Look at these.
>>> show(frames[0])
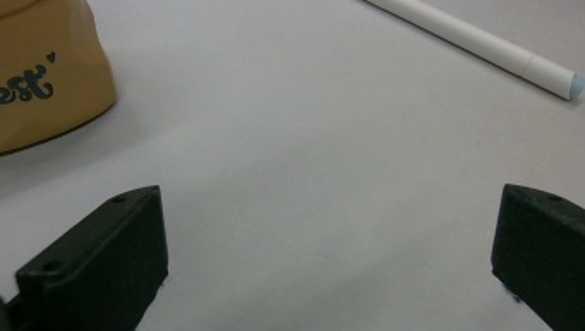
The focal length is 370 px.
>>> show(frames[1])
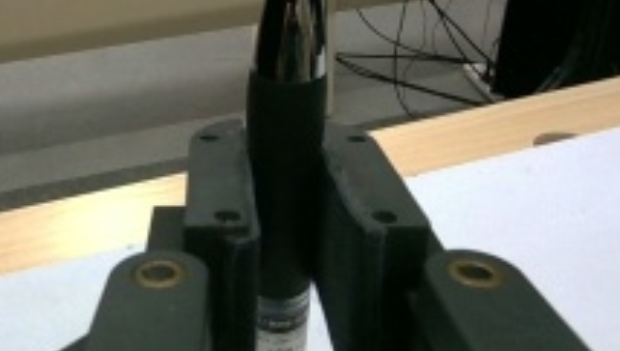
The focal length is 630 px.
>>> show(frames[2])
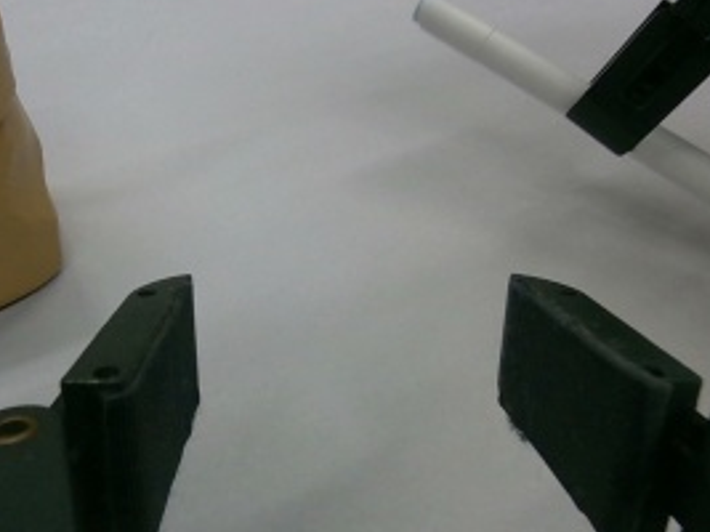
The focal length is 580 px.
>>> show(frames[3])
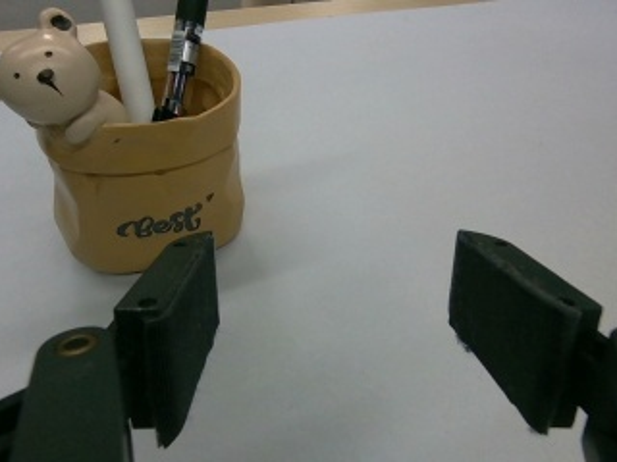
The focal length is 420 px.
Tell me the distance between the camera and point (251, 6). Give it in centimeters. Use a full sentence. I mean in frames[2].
The depth of point (251, 6) is 34.2 centimetres.
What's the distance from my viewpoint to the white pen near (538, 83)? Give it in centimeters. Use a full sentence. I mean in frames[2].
The white pen near (538, 83) appears at a camera distance of 19.8 centimetres.
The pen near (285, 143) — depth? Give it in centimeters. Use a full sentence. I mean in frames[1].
Measured from the camera, the pen near (285, 143) is 9.6 centimetres away.
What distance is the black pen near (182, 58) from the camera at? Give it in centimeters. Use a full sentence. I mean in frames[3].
Judging by eye, the black pen near (182, 58) is 16.5 centimetres from the camera.
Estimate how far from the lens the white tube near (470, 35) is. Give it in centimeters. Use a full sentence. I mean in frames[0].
The distance between the lens and the white tube near (470, 35) is 21.3 centimetres.
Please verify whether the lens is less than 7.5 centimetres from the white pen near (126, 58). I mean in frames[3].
no
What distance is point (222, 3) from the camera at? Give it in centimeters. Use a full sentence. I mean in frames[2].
Judging by eye, point (222, 3) is 34.0 centimetres from the camera.
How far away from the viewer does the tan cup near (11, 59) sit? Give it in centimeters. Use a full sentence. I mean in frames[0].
Along the camera's viewing axis, the tan cup near (11, 59) is 13.2 centimetres out.
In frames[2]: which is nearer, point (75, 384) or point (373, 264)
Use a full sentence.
For point (75, 384) versus point (373, 264), closer to the camera is point (75, 384).
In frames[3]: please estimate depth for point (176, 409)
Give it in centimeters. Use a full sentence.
The camera sees point (176, 409) at a depth of 7.2 centimetres.
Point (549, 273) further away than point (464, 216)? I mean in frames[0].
no
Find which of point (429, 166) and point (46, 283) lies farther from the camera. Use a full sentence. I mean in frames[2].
From the camera's viewpoint, the farther of point (429, 166) and point (46, 283) is point (429, 166).
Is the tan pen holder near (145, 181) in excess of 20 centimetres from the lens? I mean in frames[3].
no
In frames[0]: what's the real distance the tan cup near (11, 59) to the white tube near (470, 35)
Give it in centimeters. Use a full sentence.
A string stretched from the tan cup near (11, 59) to the white tube near (470, 35) would measure 22.1 centimetres.
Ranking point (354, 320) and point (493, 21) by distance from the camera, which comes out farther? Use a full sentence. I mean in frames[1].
Of point (354, 320) and point (493, 21), the one farther from the camera is point (493, 21).
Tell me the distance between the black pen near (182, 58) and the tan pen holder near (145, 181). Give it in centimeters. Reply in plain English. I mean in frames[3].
Straight-line distance, the black pen near (182, 58) to the tan pen holder near (145, 181): 5.5 centimetres.
